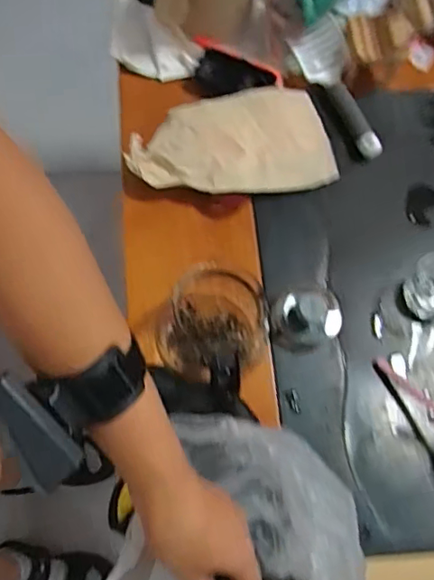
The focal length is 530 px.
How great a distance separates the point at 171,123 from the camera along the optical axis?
2.303 ft

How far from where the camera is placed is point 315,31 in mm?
765

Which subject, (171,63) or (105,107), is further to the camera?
(105,107)

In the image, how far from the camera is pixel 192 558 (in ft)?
1.158

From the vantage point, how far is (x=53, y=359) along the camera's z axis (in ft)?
0.985

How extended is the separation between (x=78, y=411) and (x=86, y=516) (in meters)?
1.004

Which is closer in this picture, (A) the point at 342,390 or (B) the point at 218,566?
(B) the point at 218,566

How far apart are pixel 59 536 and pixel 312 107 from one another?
1024 millimetres

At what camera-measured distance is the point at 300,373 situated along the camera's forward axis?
0.633 m

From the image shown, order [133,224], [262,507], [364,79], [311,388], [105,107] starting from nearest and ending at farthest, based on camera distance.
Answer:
[262,507]
[311,388]
[133,224]
[364,79]
[105,107]

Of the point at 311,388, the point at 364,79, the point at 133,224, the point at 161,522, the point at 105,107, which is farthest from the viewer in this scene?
the point at 105,107

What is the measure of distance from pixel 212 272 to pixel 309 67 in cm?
38.5

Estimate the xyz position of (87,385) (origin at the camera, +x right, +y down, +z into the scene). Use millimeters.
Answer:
(-78, 56, 310)

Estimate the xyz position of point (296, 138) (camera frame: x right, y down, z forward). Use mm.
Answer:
(104, -204, 737)

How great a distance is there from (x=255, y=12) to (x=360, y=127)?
26.7 cm

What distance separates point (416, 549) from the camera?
57.2 cm

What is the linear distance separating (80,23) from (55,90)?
22.8 cm

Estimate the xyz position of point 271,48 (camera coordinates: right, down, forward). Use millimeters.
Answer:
(74, -343, 776)

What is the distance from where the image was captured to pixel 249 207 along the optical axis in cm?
69.5

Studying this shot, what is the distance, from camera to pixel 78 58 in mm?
1759

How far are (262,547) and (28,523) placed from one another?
87.4 cm

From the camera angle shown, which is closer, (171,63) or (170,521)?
(170,521)

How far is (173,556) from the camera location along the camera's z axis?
0.351 m
